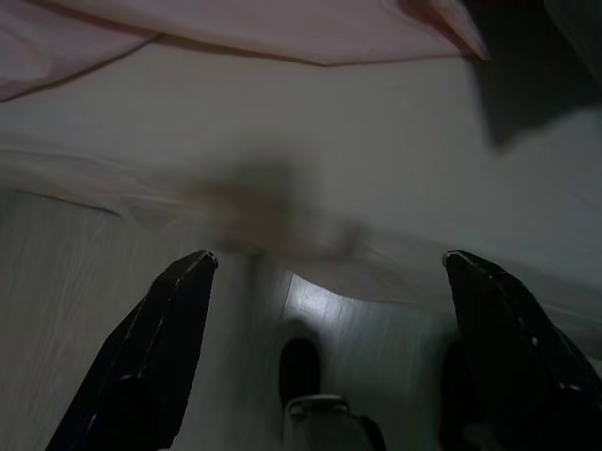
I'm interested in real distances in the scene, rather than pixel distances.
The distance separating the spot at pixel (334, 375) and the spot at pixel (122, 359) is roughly 24 in.
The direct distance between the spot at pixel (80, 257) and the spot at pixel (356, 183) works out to 24 in.
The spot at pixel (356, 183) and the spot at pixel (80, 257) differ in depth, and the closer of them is the spot at pixel (356, 183).
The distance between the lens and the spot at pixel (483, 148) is 9 in.
